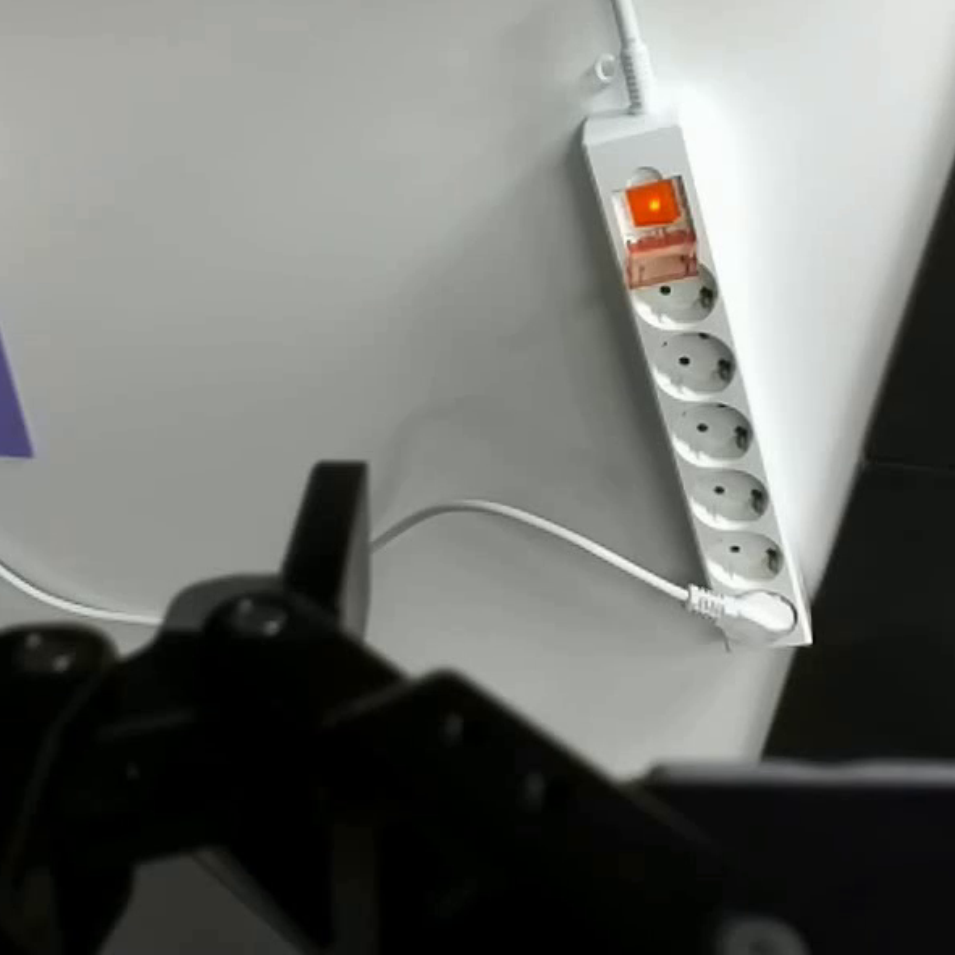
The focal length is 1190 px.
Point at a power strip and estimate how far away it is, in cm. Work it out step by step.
Pixel: (668, 273)
Endpoints: (653, 392), (741, 368)
Apparent size = √((741 − 653)² + (392 − 368)²) = 91 px
True size ≈ 4.5 cm
Depth = focal length × true size ÷ apparent size = 1190 × 4.5 ÷ 91 = 58.8 cm
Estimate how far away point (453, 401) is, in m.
0.675
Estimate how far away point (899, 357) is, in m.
0.615
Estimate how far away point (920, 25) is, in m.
0.525
